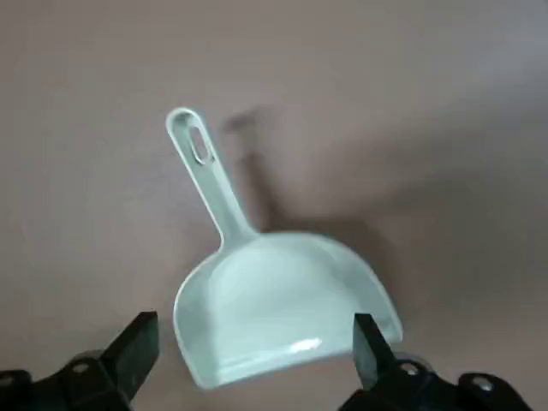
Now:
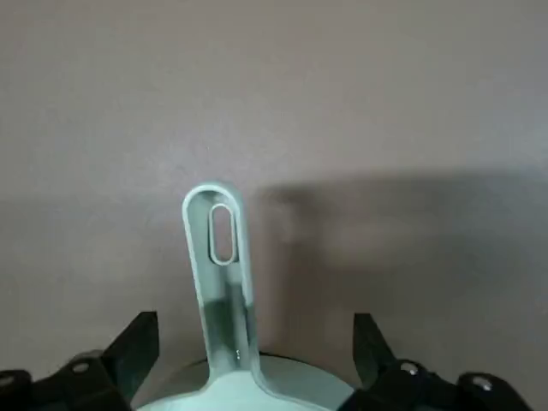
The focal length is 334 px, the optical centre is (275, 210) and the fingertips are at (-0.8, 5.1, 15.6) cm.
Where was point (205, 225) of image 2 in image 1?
[186, 138]
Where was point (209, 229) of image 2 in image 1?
[189, 142]
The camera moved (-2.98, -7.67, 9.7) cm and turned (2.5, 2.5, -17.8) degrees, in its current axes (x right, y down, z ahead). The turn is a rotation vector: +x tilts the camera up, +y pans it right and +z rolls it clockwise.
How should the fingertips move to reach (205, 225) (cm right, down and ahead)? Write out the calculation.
Match in image 1: (186, 138)
Lens distortion: small
With the camera's turn undone = (186, 138) rotated by (-2.5, -2.5, 17.8) degrees = (196, 126)
Parallax in y = 126 - 225 = -99 px
Pixels from centre = 126 - 210 = -84 px
Depth = (focal length * move down - pixels from centre * move ahead) / parallax = (334 * (-7.67) - (-84) * 9.7) / (-99) = (-2561.78 - (-814.8)) / (-99) = -1746.98 / (-99) = 17.6 cm
Right of the camera = (x - centre x) * depth / focal length = (205 - 275) * 17.6 / 334 = -3.7 cm
Down from the camera = (y - centre y) * depth / focal length = (225 - 210) * 17.6 / 334 = 0.8 cm
From the fingertips = (right, down, depth) - fingertips = (-3.7, 0.8, 17.6) - (-0.8, 5.1, 15.6) = (-2.9, -4.3, 2.0) cm
Between the fingers? no
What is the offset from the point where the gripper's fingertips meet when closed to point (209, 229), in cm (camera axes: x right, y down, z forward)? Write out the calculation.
Match in image 1: (189, 142)
Lens distortion: small
With the camera's turn undone = (189, 142) rotated by (-2.5, -2.5, 17.8) degrees = (197, 131)
Parallax in y = 131 - 229 = -98 px
Pixels from centre = 131 - 210 = -79 px
Depth = (focal length * move down - pixels from centre * move ahead) / parallax = (334 * (-7.67) - (-79) * 9.7) / (-98) = (-2561.78 - (-766.3)) / (-98) = -1795.48 / (-98) = 18.3 cm
Right of the camera = (x - centre x) * depth / focal length = (209 - 275) * 18.3 / 334 = -3.6 cm
Down from the camera = (y - centre y) * depth / focal length = (229 - 210) * 18.3 / 334 = 1.0 cm
From the fingertips = (right, down, depth) - fingertips = (-3.6, 1.0, 18.3) - (-0.8, 5.1, 15.6) = (-2.8, -4.1, 2.7) cm
Between the fingers? no
